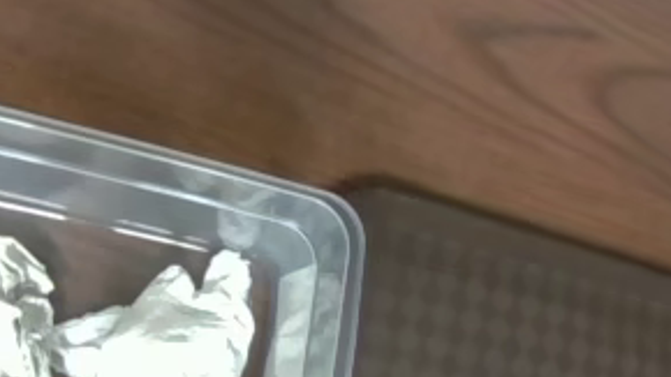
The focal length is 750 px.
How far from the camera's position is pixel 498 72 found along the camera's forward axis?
0.47 metres

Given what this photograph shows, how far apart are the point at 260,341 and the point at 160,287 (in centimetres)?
5.9

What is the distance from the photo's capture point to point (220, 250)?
367 millimetres

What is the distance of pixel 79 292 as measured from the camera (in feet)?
1.14

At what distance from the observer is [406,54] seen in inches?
17.65

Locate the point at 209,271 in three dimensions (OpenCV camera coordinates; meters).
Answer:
(-0.061, 0.040, 0.359)

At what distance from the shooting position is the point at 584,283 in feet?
1.46

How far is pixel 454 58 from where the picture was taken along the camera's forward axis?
0.46 meters

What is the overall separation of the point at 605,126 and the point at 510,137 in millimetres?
73

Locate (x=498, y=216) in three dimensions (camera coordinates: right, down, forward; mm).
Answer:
(94, 17, 440)

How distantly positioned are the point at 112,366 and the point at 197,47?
7.02 inches

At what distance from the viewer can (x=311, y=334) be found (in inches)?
11.85

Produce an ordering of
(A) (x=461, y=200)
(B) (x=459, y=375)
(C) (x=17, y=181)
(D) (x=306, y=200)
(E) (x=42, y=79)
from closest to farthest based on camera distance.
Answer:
(D) (x=306, y=200)
(C) (x=17, y=181)
(E) (x=42, y=79)
(B) (x=459, y=375)
(A) (x=461, y=200)

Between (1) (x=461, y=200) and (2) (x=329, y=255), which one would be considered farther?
(1) (x=461, y=200)

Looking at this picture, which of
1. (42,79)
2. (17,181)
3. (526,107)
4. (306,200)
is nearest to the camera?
(306,200)

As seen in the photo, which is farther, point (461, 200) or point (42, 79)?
point (461, 200)

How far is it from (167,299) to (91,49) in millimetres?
138

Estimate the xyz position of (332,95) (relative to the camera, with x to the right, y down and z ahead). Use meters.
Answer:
(-0.002, -0.051, 0.424)

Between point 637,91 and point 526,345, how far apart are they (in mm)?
196

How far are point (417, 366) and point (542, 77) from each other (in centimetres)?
20.3

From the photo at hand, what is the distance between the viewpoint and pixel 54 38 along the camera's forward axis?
0.38 metres

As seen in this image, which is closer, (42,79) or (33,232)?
(33,232)

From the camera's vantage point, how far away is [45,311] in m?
0.31
